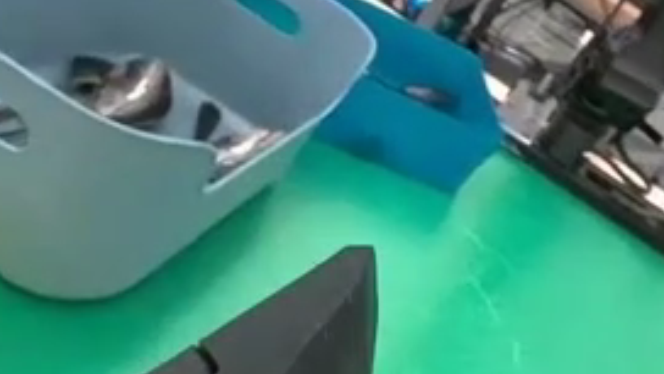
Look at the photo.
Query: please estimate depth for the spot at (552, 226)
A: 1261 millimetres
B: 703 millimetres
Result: B
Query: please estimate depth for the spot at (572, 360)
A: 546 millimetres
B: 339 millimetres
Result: A
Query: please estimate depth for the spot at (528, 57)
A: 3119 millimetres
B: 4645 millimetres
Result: A
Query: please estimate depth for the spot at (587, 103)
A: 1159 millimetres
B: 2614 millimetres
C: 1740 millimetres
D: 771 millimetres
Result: D
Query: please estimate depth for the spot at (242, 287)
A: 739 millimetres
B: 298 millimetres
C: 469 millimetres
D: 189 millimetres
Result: C
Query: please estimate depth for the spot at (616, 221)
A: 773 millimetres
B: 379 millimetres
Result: A
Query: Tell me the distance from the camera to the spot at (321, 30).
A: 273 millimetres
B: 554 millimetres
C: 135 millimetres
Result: B
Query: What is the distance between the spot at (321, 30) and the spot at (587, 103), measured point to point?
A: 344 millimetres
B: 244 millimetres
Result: A
